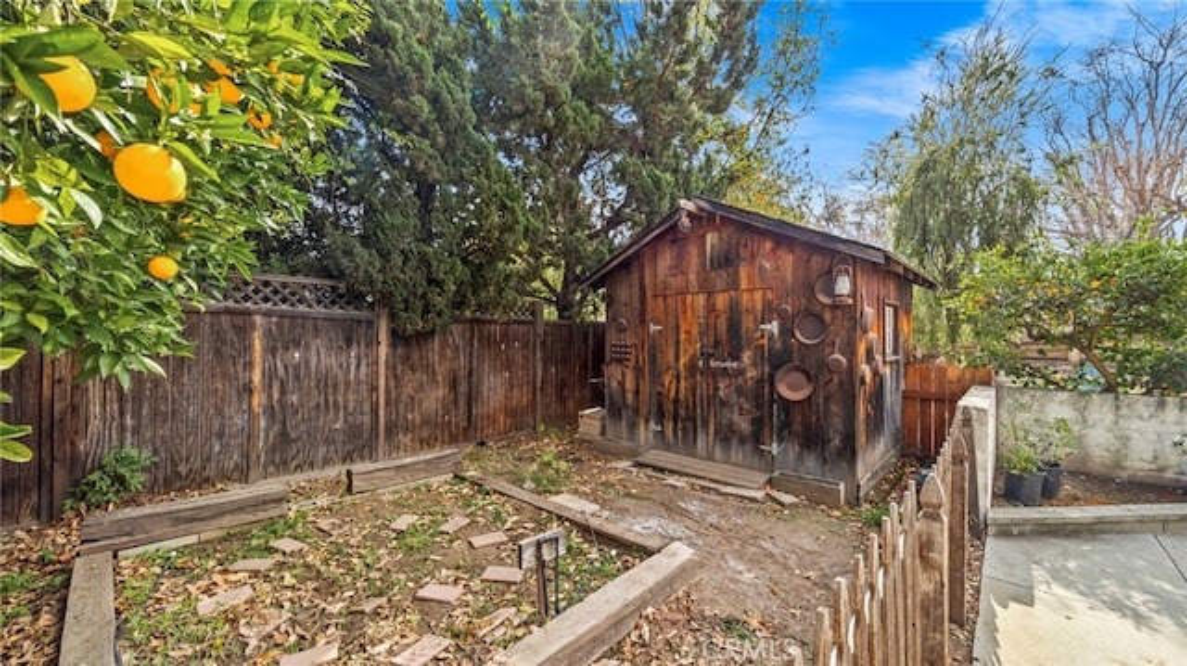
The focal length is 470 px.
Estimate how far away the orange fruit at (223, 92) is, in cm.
119.8
